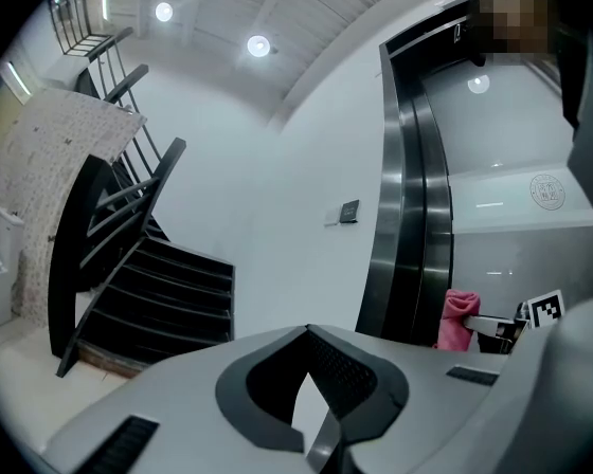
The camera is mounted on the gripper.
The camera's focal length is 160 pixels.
[request] Of the switch at column 348, row 211 and the spot at pixel column 185, row 155, which one is farther from the camera?
[reply] spot at pixel column 185, row 155
[request] I need to know if the spot at pixel column 195, row 241 is closer than 1 meter to the camera.
[reply] no
[request] Is the spot at pixel column 397, row 231 nearer to the point the photo was taken from than the spot at pixel column 202, row 190?
[reply] yes
[request] Where along the depth axis is the spot at pixel column 351, row 267, counting from the camera, in m? Just the number.
[reply] 0.51
[request] At what distance from the camera does the spot at pixel column 215, row 193 appear, in m? Just the number.
[reply] 2.84
